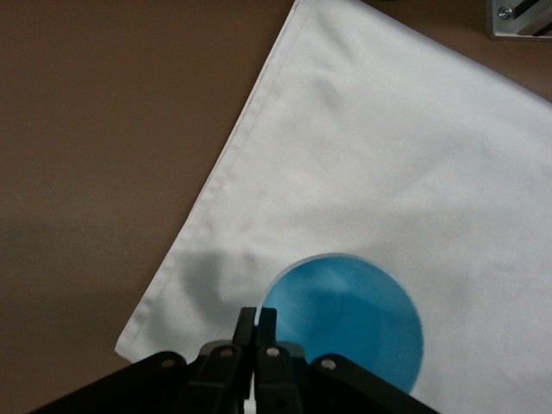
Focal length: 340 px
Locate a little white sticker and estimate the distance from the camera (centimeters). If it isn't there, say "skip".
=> skip
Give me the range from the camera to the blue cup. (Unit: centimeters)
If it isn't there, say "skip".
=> 20 cm.
